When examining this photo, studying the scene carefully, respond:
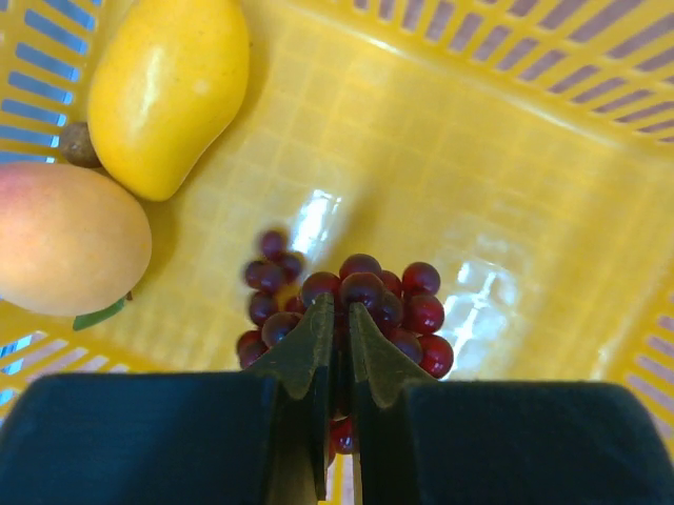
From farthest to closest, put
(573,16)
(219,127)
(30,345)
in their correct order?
(30,345) > (219,127) > (573,16)

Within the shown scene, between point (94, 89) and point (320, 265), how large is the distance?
0.513 feet

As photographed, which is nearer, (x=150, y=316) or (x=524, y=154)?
(x=524, y=154)

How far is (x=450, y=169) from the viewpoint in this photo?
0.257 meters

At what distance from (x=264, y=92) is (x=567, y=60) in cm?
16.6

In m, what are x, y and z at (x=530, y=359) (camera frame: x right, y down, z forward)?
(0.125, 0.069, 0.273)

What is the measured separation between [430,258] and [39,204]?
21.4 cm

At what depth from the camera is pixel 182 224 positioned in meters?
0.267

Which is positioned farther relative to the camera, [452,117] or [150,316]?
[150,316]

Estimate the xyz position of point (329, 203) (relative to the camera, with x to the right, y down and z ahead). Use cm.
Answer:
(-0.9, -3.3, 26.2)

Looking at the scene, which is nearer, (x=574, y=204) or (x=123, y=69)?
(x=123, y=69)

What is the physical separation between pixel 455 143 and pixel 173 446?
252mm

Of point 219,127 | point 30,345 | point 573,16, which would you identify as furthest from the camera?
point 30,345

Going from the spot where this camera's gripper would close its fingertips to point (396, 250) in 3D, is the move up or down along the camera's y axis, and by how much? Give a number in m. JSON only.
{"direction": "up", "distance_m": 0.022}

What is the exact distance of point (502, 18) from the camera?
0.610ft

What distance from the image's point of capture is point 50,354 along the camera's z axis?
255 mm

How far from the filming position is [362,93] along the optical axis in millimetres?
251

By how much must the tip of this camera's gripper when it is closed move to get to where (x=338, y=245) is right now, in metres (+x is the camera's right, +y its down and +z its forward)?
(-0.002, -0.025, 0.117)

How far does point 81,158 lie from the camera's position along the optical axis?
239 mm

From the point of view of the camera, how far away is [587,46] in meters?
0.181

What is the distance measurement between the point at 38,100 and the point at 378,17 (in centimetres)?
19.1

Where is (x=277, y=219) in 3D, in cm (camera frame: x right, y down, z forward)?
(-4.2, -2.4, 26.5)

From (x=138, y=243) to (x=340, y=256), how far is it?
11.9cm

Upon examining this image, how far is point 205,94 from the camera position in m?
0.208

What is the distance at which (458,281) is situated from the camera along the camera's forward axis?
26.7cm

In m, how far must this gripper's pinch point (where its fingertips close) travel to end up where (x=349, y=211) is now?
0.123

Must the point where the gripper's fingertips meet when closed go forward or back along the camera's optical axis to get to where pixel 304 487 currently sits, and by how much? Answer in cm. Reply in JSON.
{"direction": "back", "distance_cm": 8.7}
